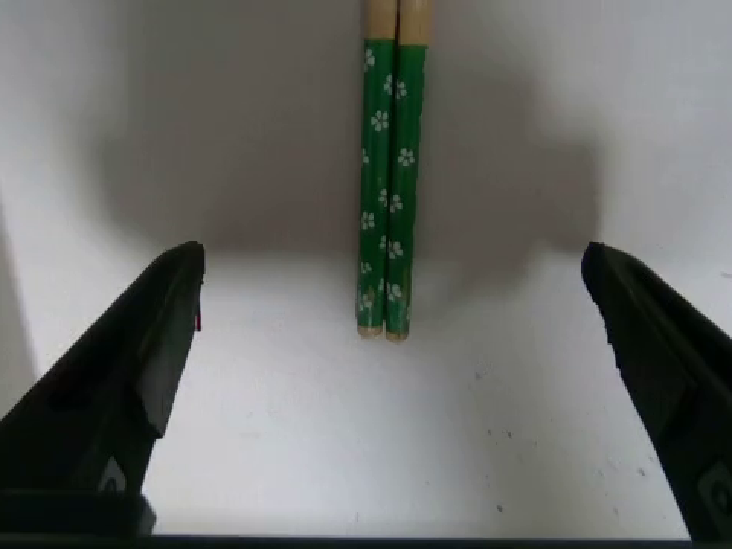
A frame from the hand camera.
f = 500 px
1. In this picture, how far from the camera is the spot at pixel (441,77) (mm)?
About 122 mm
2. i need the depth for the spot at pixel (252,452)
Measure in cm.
About 16.2 cm
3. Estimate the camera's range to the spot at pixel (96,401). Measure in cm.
About 7.5 cm
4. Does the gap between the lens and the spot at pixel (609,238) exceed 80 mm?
Yep
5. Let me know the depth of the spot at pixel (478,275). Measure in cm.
About 14.0 cm
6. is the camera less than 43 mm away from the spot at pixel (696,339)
Nope
